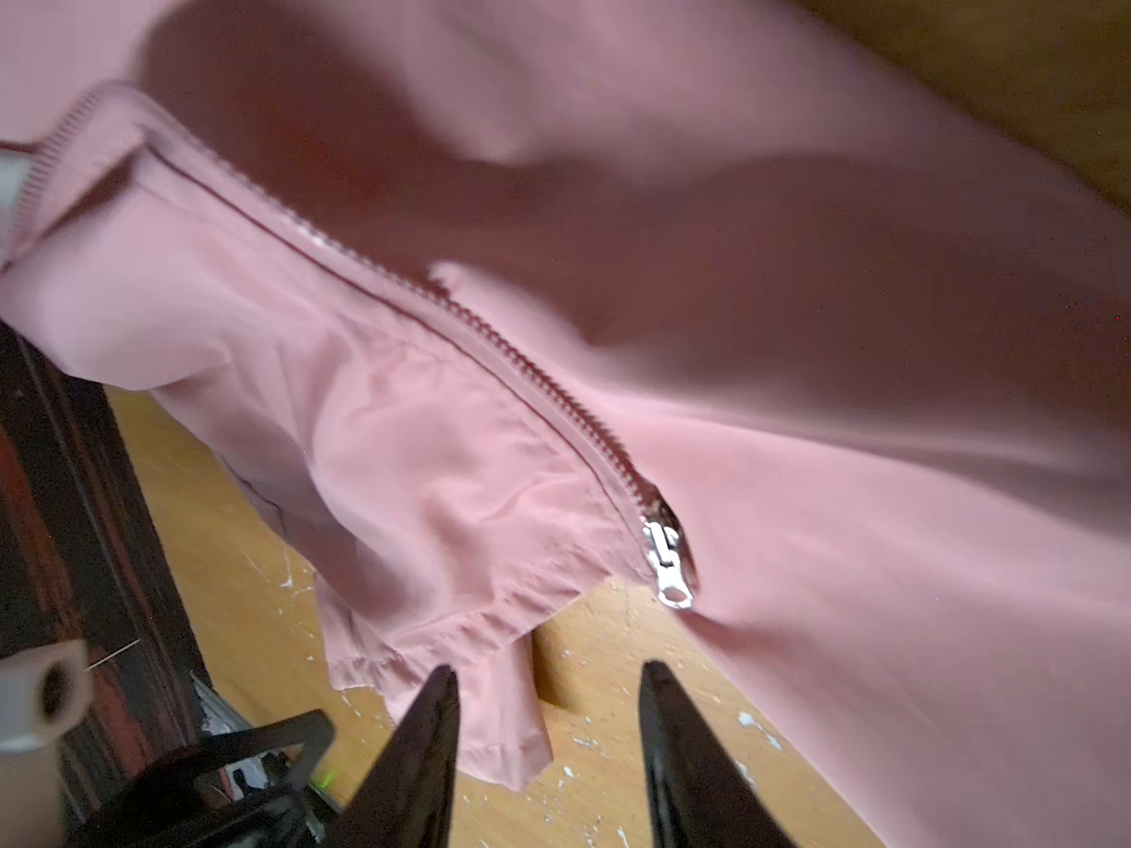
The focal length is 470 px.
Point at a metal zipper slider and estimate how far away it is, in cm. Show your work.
Pixel: (664, 557)
Edge pixels: (658, 522), (676, 608)
Size in the image = sqrt((676 - 658)^2 + (608 - 522)^2) = 88 px
True size ≈ 3.0 cm
Distance from the camera = focal length * true size / size in the image = 470 * 3.0 / 88 = 16.0 cm
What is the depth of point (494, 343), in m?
0.120
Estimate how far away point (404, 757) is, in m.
0.071
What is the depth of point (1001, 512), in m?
0.099
